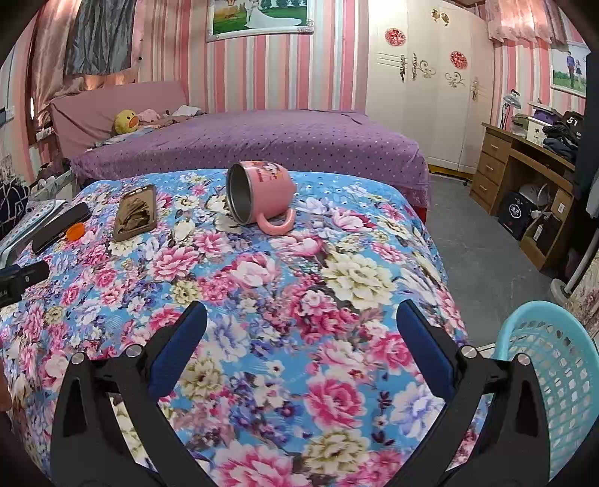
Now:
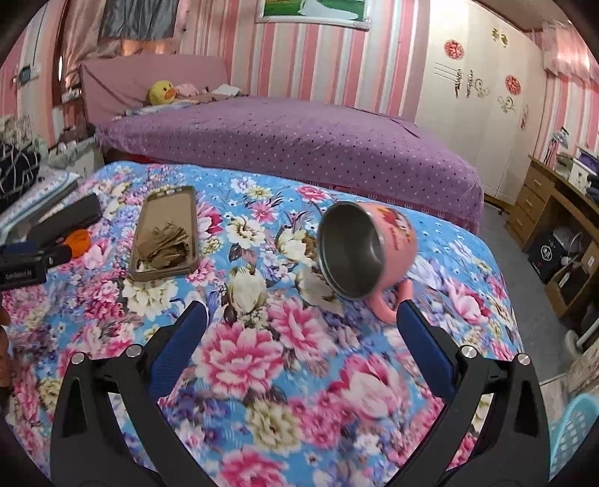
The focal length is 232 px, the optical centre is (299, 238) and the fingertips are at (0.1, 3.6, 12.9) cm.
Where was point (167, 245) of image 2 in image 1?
[135, 212]
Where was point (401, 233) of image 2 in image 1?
[267, 172]
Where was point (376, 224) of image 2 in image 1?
[246, 169]
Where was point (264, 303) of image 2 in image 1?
[192, 234]
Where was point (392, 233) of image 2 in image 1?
[257, 172]
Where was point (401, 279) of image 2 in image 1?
[284, 209]
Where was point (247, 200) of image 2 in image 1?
[189, 185]
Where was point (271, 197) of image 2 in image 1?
[205, 180]
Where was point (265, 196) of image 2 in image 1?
[201, 180]
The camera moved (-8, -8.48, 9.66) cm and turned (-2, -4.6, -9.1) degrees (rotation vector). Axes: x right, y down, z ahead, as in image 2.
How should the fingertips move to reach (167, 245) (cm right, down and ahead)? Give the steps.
Same point in image 1: (135, 212)
Lens distortion: too large to triangulate
Depth by eye ≈ 17.8 cm
Right of the camera ≈ -11.5 cm
Down from the camera ≈ 0.6 cm
From the fingertips = (right, down, depth) - fingertips = (-11.5, 0.6, 17.8) - (0.1, 3.6, 12.9) = (-11.6, -3.0, 4.9) cm
Would the fingertips close on that exact spot? no
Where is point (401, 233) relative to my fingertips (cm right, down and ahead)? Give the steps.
Same point in image 1: (267, 172)
Lens distortion: too large to triangulate
Depth by eye ≈ 16.2 cm
Right of the camera ≈ 7.7 cm
Down from the camera ≈ -0.4 cm
From the fingertips = (right, down, depth) - fingertips = (7.7, -0.4, 16.2) - (0.1, 3.6, 12.9) = (7.6, -4.0, 3.3) cm
Would the fingertips close on that exact spot? no
